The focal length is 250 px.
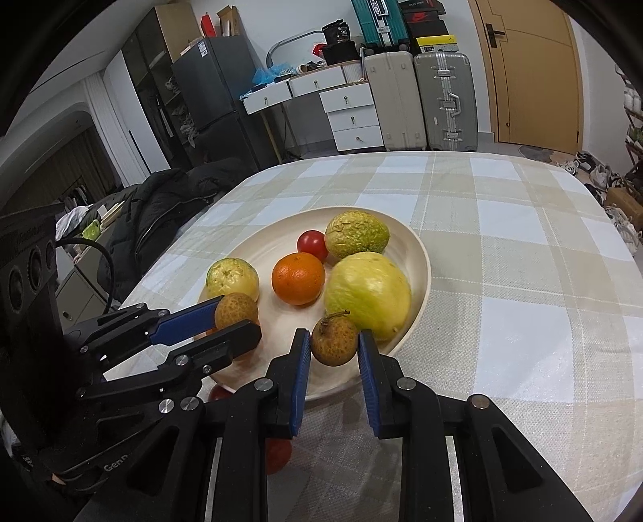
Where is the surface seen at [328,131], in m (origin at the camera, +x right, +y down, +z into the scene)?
(-0.038, -1.297, 1.906)

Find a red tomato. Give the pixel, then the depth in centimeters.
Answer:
(277, 455), 10.7 centimeters

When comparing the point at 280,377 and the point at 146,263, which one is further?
the point at 146,263

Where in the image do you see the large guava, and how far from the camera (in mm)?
(367, 293), 130 mm

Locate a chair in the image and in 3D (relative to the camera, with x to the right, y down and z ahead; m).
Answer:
(160, 213), at (-0.521, -0.196, 0.598)

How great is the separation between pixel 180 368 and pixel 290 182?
397 millimetres

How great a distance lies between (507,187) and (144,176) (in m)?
3.691

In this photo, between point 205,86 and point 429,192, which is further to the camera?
point 205,86

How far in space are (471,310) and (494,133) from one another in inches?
84.82

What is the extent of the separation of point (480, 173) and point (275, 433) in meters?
0.385

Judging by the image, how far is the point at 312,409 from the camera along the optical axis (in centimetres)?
14.0

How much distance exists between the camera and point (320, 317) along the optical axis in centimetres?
18.7

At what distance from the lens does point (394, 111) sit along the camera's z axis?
131.0cm

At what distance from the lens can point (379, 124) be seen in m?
1.451

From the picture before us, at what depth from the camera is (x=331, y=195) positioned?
0.340m

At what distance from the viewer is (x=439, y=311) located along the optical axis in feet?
0.543

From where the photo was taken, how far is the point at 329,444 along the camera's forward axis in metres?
0.121

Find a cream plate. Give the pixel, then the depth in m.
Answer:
[418, 257], 0.180 m

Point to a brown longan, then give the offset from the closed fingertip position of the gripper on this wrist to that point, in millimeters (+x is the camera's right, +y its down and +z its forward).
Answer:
(236, 311), offset (-60, -16, 13)

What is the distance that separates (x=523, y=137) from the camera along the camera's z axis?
52.22 inches

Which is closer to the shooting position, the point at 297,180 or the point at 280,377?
the point at 280,377

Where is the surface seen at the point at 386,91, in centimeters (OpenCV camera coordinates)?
(33.9, -119.0, 121.7)
